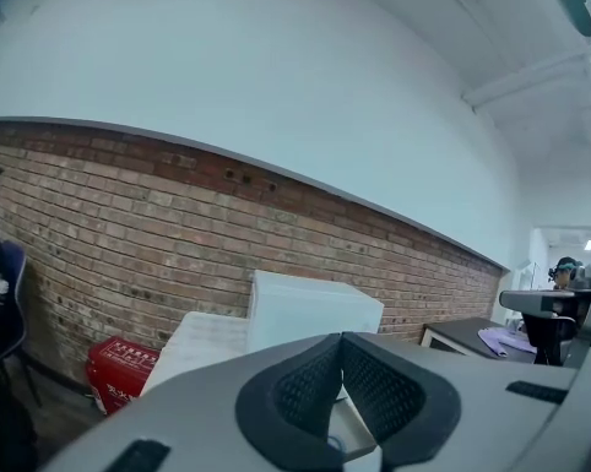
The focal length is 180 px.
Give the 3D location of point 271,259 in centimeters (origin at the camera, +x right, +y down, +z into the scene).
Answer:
(-11.2, 10.7, 87.3)

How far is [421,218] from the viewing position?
0.928 m

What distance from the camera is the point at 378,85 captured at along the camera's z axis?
0.840 m

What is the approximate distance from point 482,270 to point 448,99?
184.5 centimetres

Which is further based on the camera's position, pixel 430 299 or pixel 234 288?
pixel 430 299

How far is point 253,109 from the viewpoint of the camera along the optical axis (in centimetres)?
69.5

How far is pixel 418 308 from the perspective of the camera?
1.137 m

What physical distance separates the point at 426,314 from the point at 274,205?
138.8 cm

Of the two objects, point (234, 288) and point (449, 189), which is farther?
point (449, 189)

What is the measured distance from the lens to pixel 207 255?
80.9 cm

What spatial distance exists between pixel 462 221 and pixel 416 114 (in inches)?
33.91

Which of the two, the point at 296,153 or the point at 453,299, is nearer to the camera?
the point at 296,153

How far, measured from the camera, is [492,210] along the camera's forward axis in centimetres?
122.9

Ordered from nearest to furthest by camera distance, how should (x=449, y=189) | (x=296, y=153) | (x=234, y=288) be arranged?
(x=296, y=153), (x=234, y=288), (x=449, y=189)

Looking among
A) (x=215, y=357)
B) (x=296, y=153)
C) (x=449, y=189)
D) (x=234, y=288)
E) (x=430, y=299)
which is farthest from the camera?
(x=430, y=299)

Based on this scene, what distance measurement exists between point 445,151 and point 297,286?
1.358 metres

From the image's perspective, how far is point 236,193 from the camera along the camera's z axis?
0.831 meters

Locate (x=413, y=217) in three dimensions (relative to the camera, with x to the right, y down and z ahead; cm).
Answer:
(66.1, -11.3, 91.3)

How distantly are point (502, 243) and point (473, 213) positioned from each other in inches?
36.48

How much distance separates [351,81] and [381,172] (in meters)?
0.522

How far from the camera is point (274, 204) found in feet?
2.856

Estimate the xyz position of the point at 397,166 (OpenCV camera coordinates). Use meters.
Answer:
(0.538, -0.392, 0.878)

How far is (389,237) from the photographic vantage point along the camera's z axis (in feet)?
3.408
